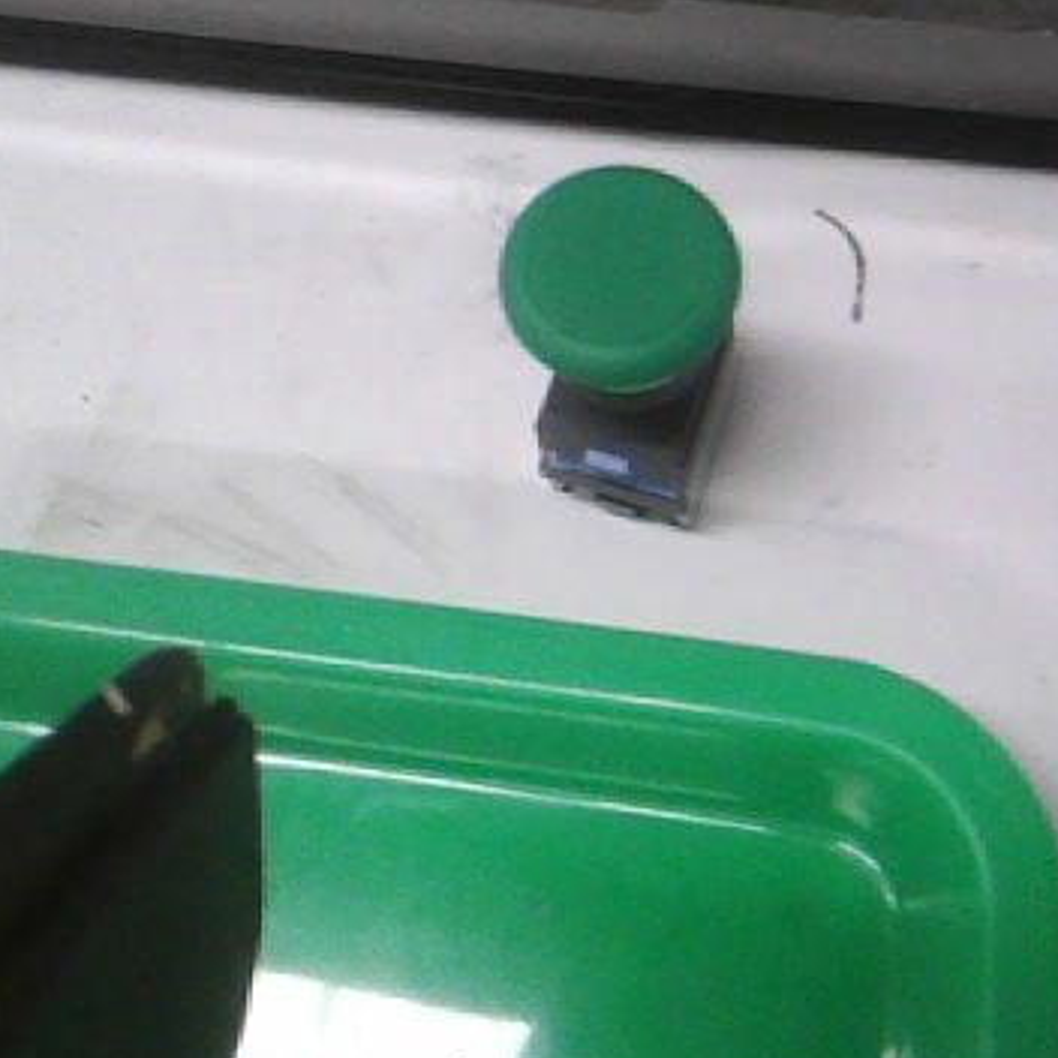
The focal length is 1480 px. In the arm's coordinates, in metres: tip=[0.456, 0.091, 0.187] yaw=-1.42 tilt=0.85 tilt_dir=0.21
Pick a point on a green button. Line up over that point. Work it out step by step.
Green button: at (620, 256)
Going straight down, the gripper lands at: (729, 955)
Offset right in the image: about -0.010 m
Offset up in the image: about 0.094 m
Image right, in the arm's axes = (cos(yaw), sin(yaw)) = (cos(-1.42), sin(-1.42)) = (0.150, -0.989)
Image up, in the arm's axes = (-sin(yaw), cos(yaw)) = (0.989, 0.150)
Move = offset right * image right + offset up * image up = -0.010 * (0.150, -0.989) + 0.094 * (0.989, 0.150) = (0.091, 0.024) m
New position = tip + move = (0.456, 0.091) + (0.091, 0.024) = (0.547, 0.115) m
Distance to move = sqrt(0.091^2 + 0.024^2) = 0.094 m
Lined up before the move (within 0.02 m)? 0.094 >= 0.02, so no
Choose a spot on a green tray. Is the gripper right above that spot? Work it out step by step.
Green tray: at (581, 858)
Going straight down, the gripper lands at: (729, 955)
Offset right in the image: about -0.025 m
Offset up in the image: about 0.016 m
Image right, in the arm's axes = (cos(yaw), sin(yaw)) = (cos(-1.42), sin(-1.42)) = (0.150, -0.989)
Image up, in the arm's axes = (-sin(yaw), cos(yaw)) = (0.989, 0.150)
Move = offset right * image right + offset up * image up = -0.025 * (0.150, -0.989) + 0.016 * (0.989, 0.150) = (0.012, 0.027) m
New position = tip + move = (0.456, 0.091) + (0.012, 0.027) = (0.468, 0.118) m
Distance to move = sqrt(0.012^2 + 0.027^2) = 0.030 m
Lined up (within 0.02 m)? 0.030 >= 0.02, so no
